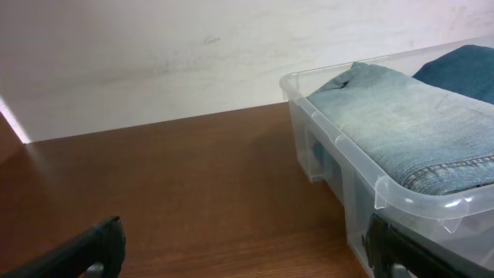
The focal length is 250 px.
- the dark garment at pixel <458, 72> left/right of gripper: right
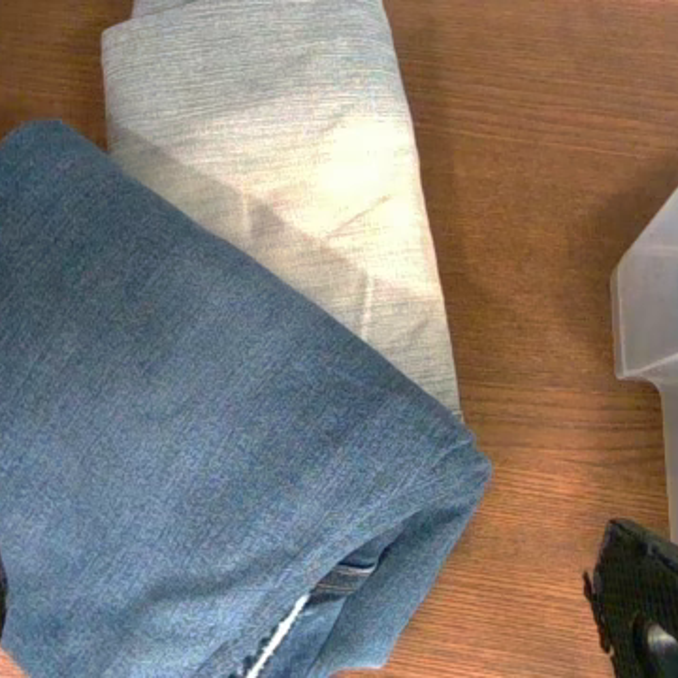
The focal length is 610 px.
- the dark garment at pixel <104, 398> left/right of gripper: left
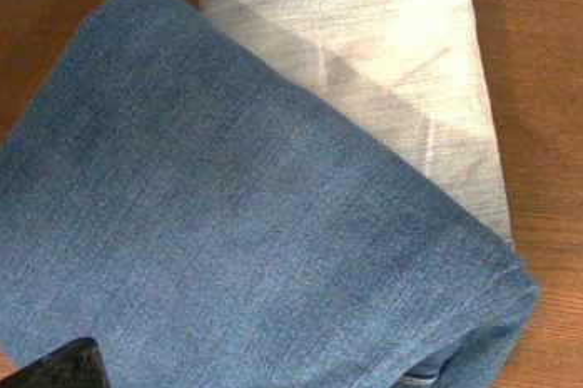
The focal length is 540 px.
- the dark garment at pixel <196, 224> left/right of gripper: left
